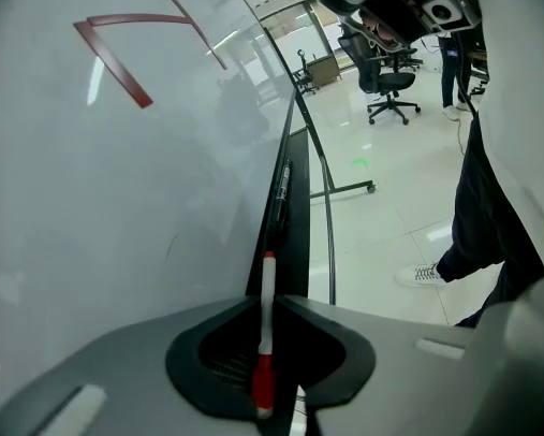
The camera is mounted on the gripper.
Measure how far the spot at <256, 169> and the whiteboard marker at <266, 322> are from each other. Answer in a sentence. The real-world distance between the spot at <256, 169> and the whiteboard marker at <266, 322> is approximately 0.149 m.
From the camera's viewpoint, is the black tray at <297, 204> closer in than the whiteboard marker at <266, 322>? nope
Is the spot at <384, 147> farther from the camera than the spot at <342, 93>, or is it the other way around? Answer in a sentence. For the spot at <384, 147> versus the spot at <342, 93>, the deeper object is the spot at <342, 93>.
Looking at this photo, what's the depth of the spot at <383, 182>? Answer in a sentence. From where the picture was taken, the spot at <383, 182> is about 1.058 m away.
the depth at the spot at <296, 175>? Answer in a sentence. The spot at <296, 175> appears at a camera distance of 0.205 m.
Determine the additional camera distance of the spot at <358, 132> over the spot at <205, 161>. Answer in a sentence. The additional distance from the camera to the spot at <358, 132>, beyond the spot at <205, 161>, is 1.461 m.
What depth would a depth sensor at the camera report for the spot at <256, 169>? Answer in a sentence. The spot at <256, 169> sits 0.175 m from the camera.
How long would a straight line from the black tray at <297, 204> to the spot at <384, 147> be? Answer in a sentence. The distance separating the black tray at <297, 204> and the spot at <384, 147> is roughly 1.628 m.
